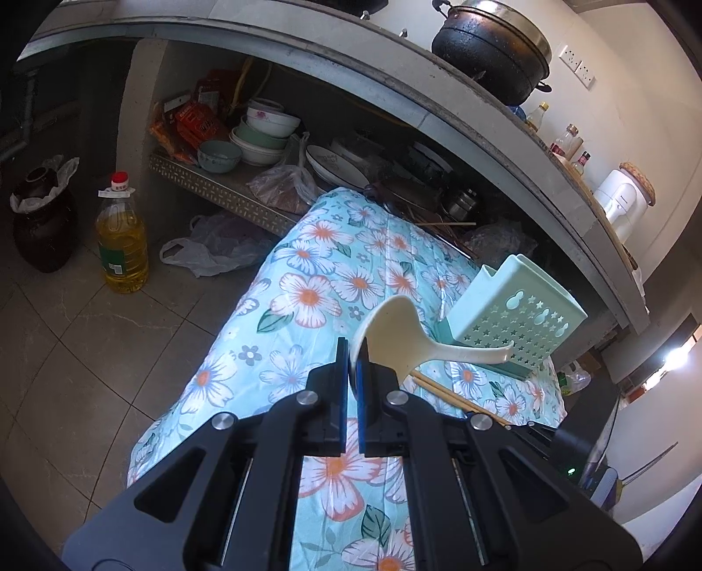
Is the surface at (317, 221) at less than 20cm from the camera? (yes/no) no
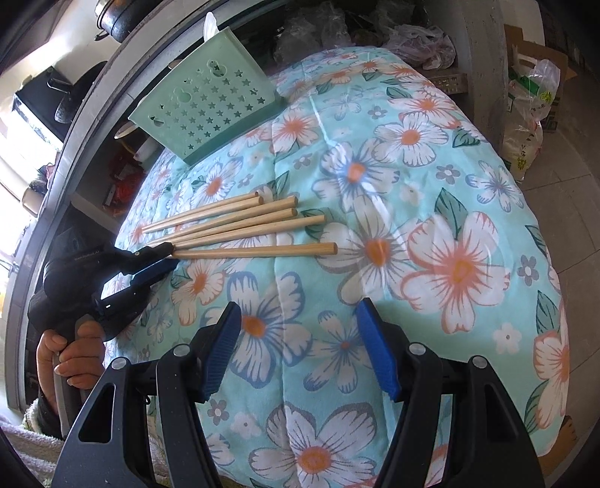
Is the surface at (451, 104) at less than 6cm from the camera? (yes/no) no
